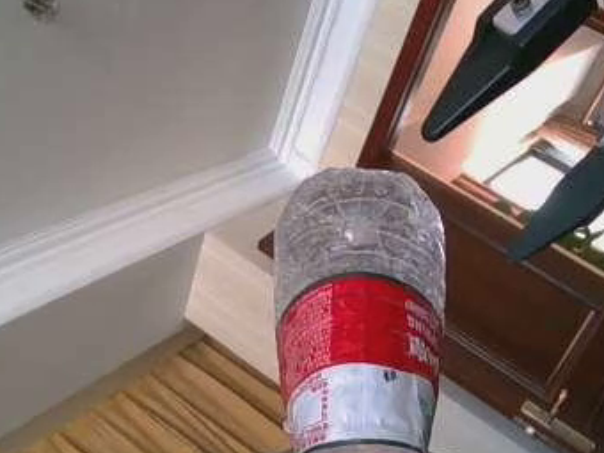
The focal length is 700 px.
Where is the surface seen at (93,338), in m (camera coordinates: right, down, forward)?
(-0.707, 0.382, 2.363)

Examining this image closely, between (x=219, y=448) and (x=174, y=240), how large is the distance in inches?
36.77

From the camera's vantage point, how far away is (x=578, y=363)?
87.59 inches

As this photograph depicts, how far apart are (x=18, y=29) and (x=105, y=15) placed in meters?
0.283

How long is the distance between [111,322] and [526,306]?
1.438m

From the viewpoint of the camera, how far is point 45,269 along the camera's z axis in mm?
2152

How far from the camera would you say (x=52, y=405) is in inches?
98.20

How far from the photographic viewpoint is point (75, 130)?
2.156m

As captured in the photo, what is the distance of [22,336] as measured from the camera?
203.1 cm

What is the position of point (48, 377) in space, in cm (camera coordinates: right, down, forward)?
(-82.8, 49.6, 226.7)

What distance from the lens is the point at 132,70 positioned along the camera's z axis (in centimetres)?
223.2

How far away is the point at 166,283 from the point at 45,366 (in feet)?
1.738

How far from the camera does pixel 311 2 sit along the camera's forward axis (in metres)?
2.842

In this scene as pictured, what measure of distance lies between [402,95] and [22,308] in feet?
5.260

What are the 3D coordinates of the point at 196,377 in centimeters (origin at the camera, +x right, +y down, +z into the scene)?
(-47.6, 68.2, 311.3)

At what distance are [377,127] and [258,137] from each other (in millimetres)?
522

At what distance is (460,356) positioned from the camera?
218.6 cm

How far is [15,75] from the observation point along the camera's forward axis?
73.94 inches
